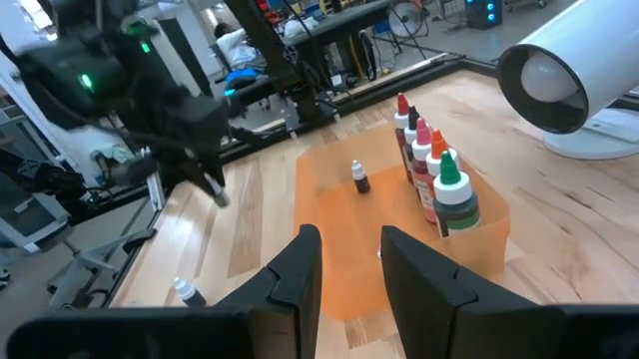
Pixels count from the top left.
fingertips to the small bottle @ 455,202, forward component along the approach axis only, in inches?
approx. 5.2 inches
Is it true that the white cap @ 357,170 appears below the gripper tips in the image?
no
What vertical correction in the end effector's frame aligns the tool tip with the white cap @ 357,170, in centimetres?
down 8.3 centimetres
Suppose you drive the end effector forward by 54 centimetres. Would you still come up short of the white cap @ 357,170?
no
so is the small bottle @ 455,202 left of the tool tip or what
no
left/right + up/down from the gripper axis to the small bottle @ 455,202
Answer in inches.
right 3.7 inches / down 1.8 inches
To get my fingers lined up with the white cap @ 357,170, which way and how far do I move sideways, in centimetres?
right 3.9 centimetres
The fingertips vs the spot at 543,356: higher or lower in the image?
higher
